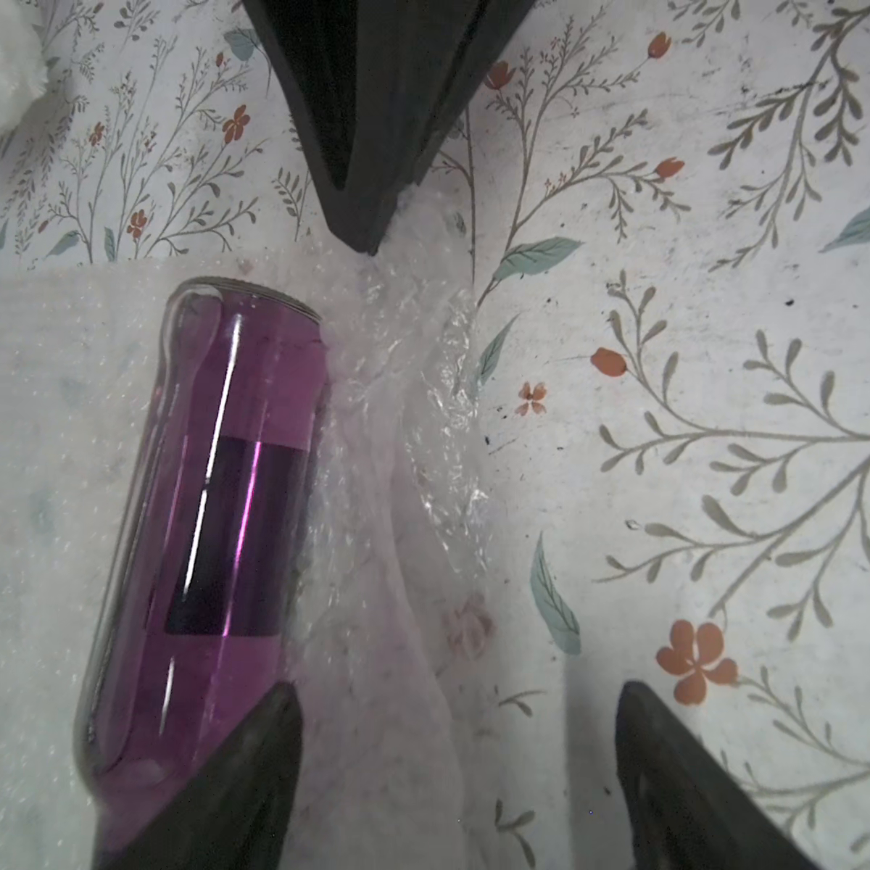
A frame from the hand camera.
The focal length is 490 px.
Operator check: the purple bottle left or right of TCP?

Left

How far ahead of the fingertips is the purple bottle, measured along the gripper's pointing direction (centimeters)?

3.7 cm

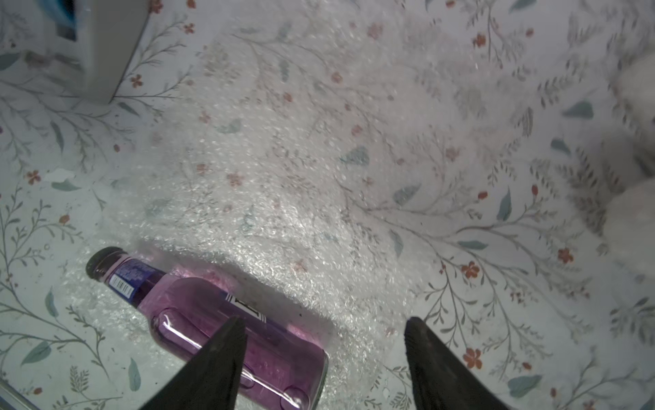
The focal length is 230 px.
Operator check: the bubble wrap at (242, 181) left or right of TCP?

Left

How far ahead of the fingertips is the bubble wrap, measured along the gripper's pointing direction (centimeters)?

15.1 cm

